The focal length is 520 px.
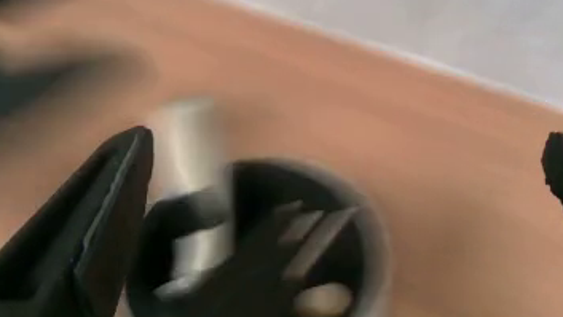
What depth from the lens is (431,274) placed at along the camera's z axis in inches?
19.68

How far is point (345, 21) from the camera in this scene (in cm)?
75.5

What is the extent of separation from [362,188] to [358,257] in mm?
307

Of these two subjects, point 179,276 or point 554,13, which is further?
point 554,13

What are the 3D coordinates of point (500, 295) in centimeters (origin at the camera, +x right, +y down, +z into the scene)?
(20.6, 12.9, 47.7)

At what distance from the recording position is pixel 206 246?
1.004ft

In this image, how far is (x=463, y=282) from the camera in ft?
1.609

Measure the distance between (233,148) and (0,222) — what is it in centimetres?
27.9

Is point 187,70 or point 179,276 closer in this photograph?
point 179,276

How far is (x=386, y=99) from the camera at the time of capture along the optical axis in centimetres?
71.8

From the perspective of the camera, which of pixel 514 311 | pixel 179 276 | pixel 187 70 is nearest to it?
pixel 179 276

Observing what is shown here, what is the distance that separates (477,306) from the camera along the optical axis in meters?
0.471

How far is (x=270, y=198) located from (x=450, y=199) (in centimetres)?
31.3

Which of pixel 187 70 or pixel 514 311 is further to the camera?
pixel 187 70

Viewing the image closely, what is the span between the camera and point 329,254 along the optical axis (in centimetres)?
29.5

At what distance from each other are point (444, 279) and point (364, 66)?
1.235ft

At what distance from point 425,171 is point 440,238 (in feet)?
0.334

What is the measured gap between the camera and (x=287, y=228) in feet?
1.015

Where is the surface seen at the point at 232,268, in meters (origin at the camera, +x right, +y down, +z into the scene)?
(-0.027, 0.062, 0.295)

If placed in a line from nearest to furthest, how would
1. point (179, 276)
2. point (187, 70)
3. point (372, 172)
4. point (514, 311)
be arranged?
point (179, 276) → point (514, 311) → point (372, 172) → point (187, 70)

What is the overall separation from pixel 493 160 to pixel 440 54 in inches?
6.49

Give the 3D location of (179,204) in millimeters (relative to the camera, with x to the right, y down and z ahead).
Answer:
(-61, 28, 322)

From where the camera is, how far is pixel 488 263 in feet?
1.649
